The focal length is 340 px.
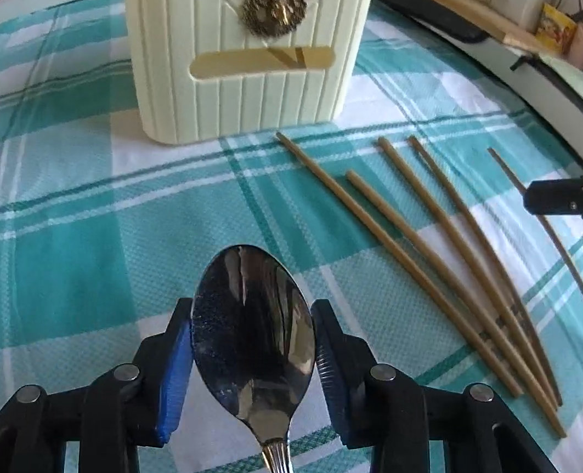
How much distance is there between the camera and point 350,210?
0.205 m

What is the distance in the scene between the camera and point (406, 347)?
0.159 m

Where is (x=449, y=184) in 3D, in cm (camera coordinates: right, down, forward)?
(11.9, -3.7, 23.2)

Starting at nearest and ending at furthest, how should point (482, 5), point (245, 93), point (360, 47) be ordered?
point (245, 93), point (360, 47), point (482, 5)

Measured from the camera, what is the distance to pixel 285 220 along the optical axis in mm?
193

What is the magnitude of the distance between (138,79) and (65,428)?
19.3cm

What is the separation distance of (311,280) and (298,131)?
12.2 cm

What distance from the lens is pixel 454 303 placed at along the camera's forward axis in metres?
0.178

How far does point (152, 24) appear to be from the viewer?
144 mm

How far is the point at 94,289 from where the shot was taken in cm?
14.8

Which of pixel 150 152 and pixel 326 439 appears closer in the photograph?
pixel 326 439

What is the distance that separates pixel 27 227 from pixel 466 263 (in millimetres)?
274

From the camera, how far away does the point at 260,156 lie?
0.725 ft

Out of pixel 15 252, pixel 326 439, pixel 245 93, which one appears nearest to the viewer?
pixel 326 439

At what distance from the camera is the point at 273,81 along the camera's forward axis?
0.205 m

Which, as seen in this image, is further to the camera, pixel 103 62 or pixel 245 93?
pixel 103 62

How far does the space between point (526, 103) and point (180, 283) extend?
0.490 metres

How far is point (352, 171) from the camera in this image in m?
0.219

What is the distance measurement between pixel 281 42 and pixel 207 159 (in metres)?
0.089

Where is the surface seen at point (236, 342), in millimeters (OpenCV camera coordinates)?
(-16, 32, 99)

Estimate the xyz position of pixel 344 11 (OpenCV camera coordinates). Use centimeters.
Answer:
(3.7, -13.9, 17.7)

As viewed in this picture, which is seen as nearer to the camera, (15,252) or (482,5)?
(15,252)

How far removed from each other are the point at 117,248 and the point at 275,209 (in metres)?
0.091
